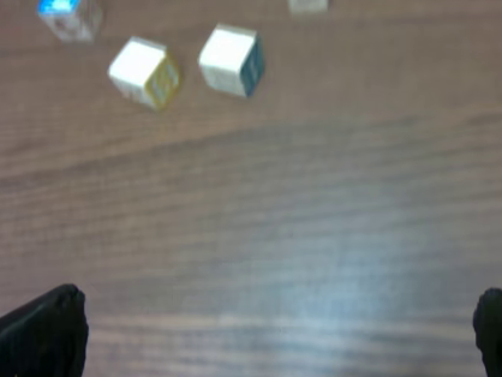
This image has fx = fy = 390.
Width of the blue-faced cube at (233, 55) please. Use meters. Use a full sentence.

The blue-faced cube at (233, 55) has a width of 0.04m.

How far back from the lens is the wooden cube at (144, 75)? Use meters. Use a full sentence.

Relative to the camera, the wooden cube at (144, 75) sits at a depth of 0.26m.

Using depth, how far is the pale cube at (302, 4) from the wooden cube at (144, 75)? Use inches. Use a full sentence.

The estimated distance from the wooden cube at (144, 75) to the pale cube at (302, 4) is 5in.

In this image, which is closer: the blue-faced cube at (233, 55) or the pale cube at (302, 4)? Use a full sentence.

Out of the blue-faced cube at (233, 55) and the pale cube at (302, 4), closest to the camera is the blue-faced cube.

